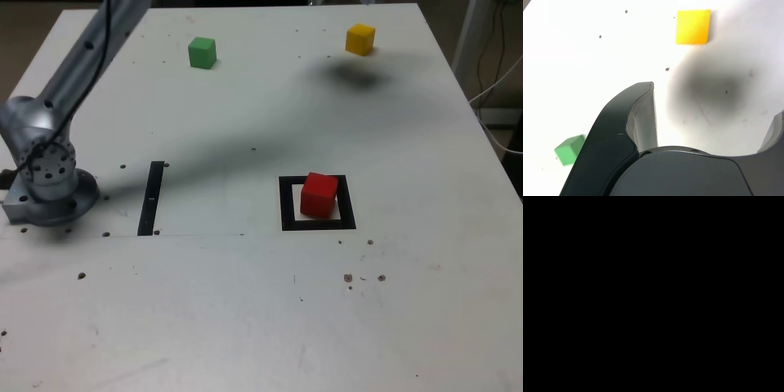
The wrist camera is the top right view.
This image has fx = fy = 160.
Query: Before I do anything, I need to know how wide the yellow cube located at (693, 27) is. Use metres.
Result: 0.040 m.
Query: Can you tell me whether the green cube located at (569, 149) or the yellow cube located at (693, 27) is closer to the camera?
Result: The yellow cube.
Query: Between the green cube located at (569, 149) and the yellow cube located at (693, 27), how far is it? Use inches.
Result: 11.5 in.
